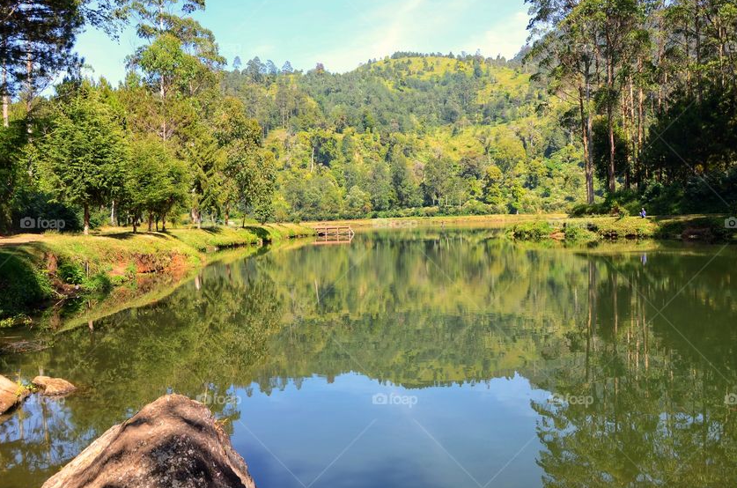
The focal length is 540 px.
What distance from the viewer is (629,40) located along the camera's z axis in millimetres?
45488

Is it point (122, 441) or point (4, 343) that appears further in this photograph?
point (4, 343)

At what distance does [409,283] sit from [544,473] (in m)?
21.2

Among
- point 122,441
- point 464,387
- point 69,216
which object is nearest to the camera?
point 122,441

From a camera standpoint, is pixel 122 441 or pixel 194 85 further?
pixel 194 85

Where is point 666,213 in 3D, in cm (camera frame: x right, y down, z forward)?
(2504, -254, 4525)

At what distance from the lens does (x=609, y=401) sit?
33.4 ft

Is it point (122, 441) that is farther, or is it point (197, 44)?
point (197, 44)

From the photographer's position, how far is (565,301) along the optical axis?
20.3 meters

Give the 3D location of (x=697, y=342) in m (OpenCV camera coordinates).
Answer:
(8.19, 2.44, 13.42)

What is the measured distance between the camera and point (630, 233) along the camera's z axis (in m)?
44.0

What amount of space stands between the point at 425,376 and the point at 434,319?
248 inches

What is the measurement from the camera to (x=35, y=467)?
8.23 metres

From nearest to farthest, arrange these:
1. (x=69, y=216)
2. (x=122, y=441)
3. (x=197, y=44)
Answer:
1. (x=122, y=441)
2. (x=69, y=216)
3. (x=197, y=44)

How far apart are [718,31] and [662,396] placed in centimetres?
4169

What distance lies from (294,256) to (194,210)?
51.6 feet

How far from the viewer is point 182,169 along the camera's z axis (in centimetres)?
4533

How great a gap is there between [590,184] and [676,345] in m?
38.2

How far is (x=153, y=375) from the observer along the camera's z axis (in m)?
13.0

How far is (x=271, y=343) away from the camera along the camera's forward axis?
53.5 ft

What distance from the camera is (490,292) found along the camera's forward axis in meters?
24.1

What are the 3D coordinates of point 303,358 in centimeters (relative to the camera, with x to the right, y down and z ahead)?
(-177, 310, 1485)

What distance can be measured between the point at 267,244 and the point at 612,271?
50605 mm
